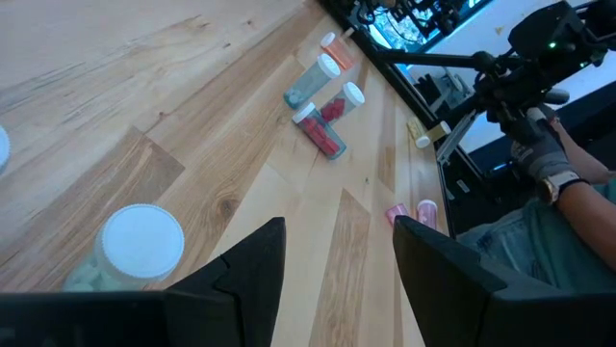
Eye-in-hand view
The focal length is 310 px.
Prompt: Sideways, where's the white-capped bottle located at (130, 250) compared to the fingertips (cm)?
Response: That's 6.8cm left.

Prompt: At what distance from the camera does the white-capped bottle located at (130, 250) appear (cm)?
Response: The depth is 9.9cm.

